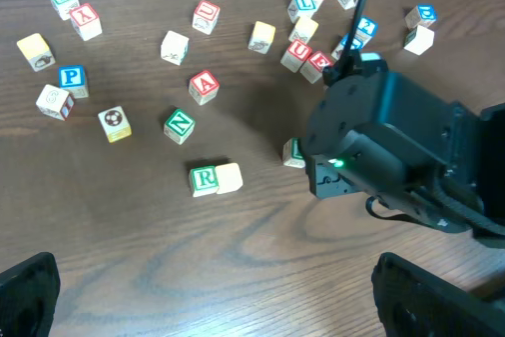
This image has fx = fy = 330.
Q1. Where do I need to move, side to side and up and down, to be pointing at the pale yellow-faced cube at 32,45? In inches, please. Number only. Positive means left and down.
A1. (9.0, -0.8)

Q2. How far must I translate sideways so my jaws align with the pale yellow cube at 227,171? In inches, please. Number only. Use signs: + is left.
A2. -0.7

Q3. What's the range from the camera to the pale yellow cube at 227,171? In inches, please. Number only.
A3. 15.9

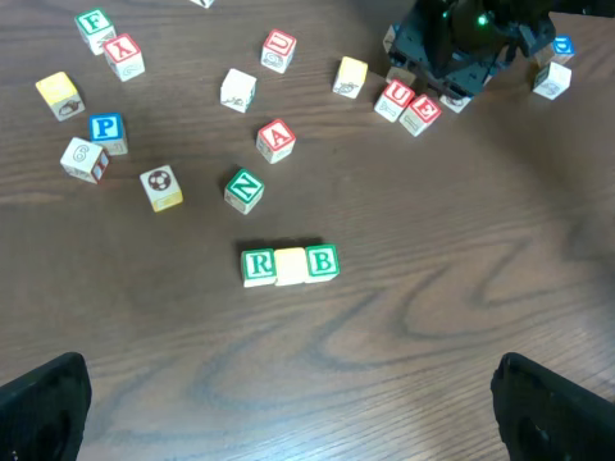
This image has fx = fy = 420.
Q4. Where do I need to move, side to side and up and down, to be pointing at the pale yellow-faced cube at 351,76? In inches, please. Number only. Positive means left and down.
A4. (-2.9, -0.9)

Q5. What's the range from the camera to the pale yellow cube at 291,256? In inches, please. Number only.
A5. 15.6

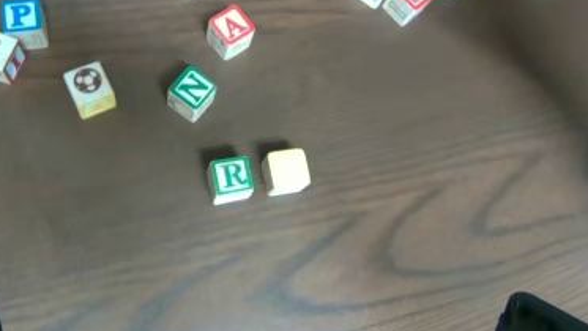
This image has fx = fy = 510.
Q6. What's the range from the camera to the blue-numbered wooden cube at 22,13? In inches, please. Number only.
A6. 16.1

